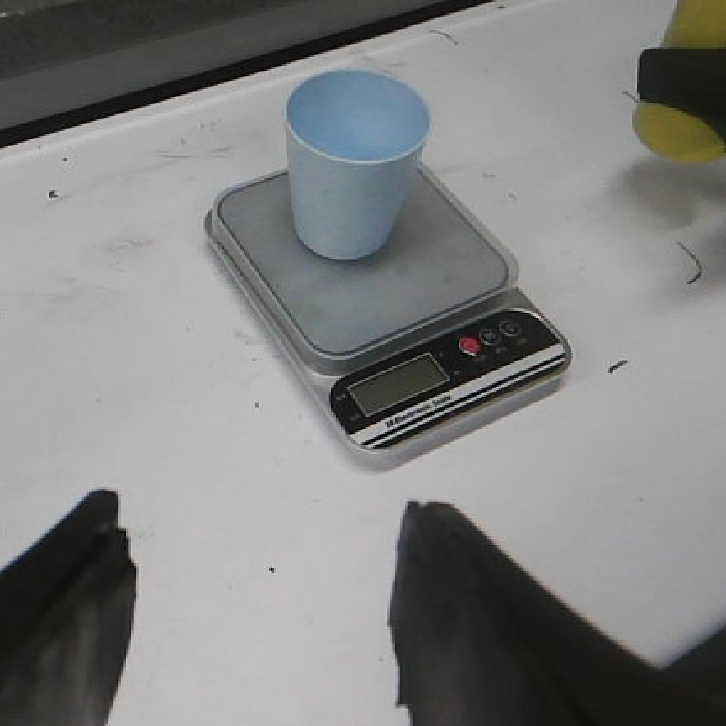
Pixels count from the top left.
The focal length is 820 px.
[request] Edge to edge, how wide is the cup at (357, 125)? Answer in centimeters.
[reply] 6.5cm
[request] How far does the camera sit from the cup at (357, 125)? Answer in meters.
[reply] 0.457m
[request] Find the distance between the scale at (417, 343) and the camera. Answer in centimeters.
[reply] 46.0cm
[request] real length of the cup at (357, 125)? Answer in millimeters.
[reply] 100mm
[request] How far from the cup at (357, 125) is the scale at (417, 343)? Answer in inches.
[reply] 4.9in
